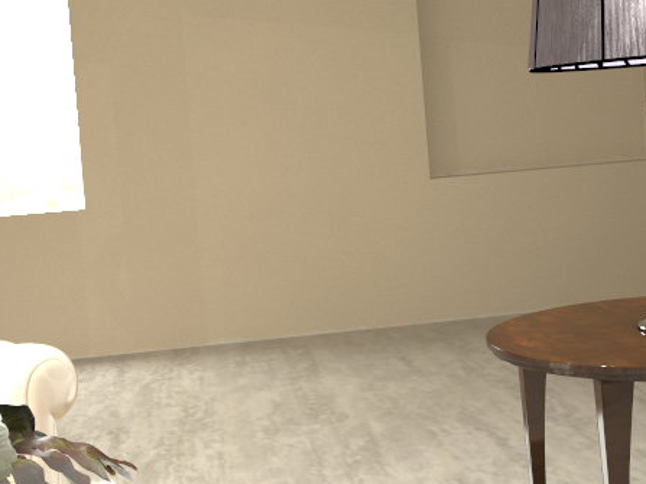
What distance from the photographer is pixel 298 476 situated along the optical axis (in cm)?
326

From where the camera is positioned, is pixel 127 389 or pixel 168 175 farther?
pixel 168 175

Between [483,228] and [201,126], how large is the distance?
1.27 m

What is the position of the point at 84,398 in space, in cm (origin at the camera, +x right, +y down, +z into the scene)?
(-82, 54, 445)

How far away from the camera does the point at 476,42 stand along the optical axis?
5.54 meters

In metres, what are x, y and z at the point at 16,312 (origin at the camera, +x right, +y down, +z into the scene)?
(-1.24, 0.29, 5.21)

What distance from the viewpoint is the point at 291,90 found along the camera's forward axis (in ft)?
17.4

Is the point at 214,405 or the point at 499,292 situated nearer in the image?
the point at 214,405

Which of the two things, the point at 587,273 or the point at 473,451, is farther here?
the point at 587,273

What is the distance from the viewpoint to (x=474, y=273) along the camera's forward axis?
18.0 feet

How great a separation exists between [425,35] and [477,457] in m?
2.64

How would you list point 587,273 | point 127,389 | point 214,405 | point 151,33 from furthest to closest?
point 587,273, point 151,33, point 127,389, point 214,405

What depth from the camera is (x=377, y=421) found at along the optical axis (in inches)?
149

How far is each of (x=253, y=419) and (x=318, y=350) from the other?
1116 mm

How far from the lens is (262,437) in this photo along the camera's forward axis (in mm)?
3695

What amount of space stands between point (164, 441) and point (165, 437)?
0.17 ft

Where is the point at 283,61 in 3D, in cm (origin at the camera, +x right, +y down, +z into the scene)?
(-16, -75, 528)

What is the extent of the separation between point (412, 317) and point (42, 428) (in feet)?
11.3

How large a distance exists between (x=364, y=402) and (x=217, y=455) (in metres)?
0.67

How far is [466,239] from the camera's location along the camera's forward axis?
5.45m

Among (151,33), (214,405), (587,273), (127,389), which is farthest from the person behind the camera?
(587,273)

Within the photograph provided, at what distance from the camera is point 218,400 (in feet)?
13.9

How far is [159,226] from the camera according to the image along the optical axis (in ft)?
17.3
